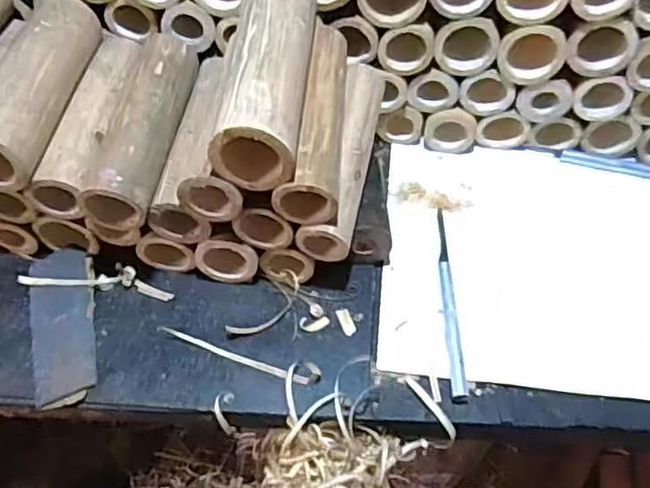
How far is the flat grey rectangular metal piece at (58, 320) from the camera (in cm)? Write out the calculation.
Endpoints: (59, 251), (68, 405)
Actual size ≈ 12.8 cm
Size in the image = sqrt((68 - 59)^2 + (405 - 251)^2) = 154 px
Focal length ≈ 610 px
Distance from the camera = focal length * actual size / size in the image = 610 * 12.8 / 154 = 50.7 cm
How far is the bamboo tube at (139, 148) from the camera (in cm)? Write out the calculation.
Endpoints: (174, 37), (104, 232)
Actual size ≈ 16.7 cm
Size in the image = sqrt((174 - 104)^2 + (232 - 37)^2) = 207 px
Distance from the camera = focal length * actual size / size in the image = 610 * 16.7 / 207 = 49.2 cm
